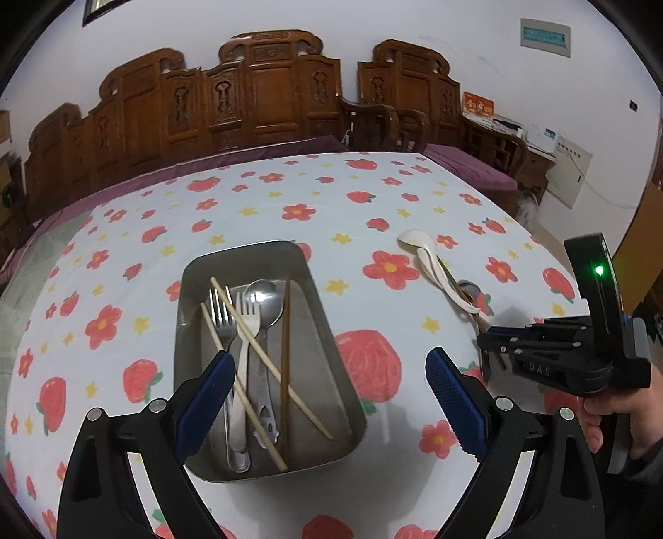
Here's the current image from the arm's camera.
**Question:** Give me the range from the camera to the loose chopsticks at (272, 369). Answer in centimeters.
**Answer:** 20.0 cm

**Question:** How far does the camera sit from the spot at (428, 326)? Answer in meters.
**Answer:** 0.252 m

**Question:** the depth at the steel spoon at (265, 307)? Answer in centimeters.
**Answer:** 24.2 cm

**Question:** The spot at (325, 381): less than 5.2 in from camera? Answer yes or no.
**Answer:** no

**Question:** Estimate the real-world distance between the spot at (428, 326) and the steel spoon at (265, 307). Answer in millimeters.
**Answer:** 168 mm

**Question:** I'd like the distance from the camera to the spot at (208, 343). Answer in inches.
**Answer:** 8.8 in

